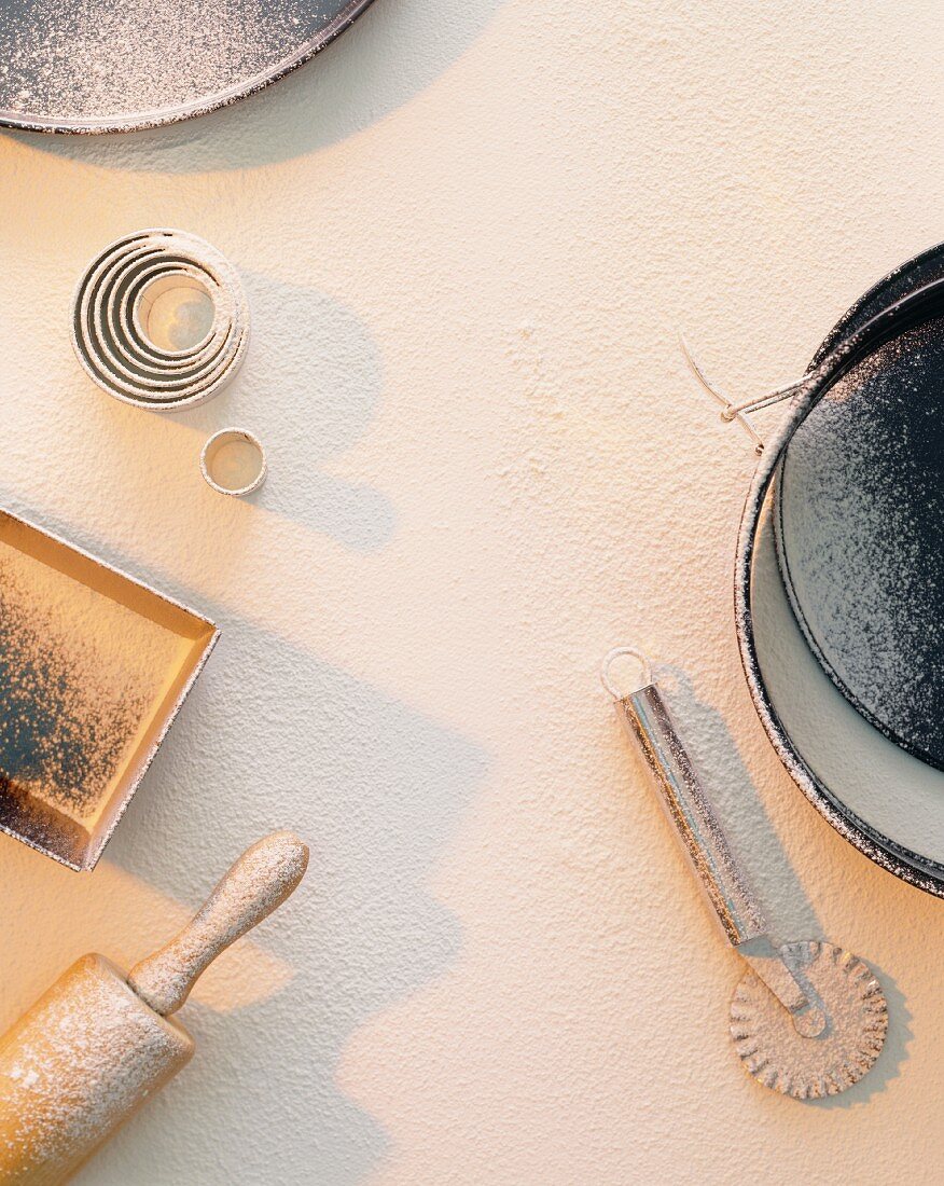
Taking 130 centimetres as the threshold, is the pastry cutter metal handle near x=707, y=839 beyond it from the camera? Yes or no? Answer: No
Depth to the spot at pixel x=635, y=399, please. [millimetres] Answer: About 654 millimetres from the camera.
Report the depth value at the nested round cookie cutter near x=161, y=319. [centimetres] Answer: The depth is 63.5 centimetres.
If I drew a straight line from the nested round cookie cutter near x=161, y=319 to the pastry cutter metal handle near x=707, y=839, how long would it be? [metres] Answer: Close to 0.293 metres.
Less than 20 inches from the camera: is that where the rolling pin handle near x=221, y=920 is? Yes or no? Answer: No
